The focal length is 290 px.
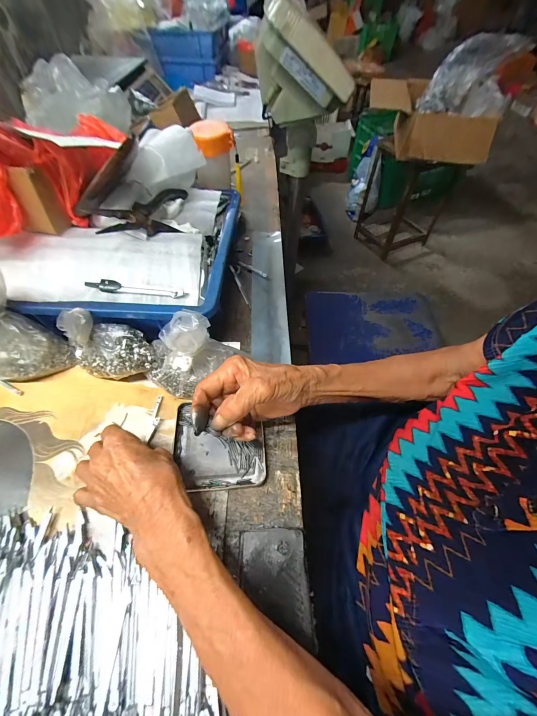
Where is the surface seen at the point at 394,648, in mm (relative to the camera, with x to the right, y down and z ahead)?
(113, 260, 260)

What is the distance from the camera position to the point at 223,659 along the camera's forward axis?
0.167 meters

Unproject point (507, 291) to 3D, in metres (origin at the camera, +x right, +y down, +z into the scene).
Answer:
(1.129, -0.316, 1.370)

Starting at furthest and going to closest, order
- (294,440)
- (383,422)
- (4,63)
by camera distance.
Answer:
1. (4,63)
2. (383,422)
3. (294,440)

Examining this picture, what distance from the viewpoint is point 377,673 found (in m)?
0.271

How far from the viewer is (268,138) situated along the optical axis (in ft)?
2.680

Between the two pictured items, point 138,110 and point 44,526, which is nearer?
point 44,526

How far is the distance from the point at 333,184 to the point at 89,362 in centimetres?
214.1

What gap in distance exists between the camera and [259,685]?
0.158 metres

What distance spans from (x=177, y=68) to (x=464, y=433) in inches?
70.56

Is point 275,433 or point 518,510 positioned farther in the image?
point 275,433

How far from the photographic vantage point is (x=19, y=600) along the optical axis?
9.01 inches

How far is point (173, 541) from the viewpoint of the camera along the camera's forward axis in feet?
0.655

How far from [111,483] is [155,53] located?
177.7 cm

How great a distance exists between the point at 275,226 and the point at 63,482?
19.97 inches

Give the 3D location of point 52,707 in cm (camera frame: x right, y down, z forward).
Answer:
(-15.4, 24.9, 20.6)

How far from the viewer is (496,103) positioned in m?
0.936

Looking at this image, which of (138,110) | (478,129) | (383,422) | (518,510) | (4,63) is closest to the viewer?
(518,510)

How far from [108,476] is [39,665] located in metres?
0.141

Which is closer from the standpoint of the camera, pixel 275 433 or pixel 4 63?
pixel 275 433

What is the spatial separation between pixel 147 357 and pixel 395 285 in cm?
137.1

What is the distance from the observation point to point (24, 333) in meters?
0.336

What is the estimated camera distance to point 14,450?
315mm
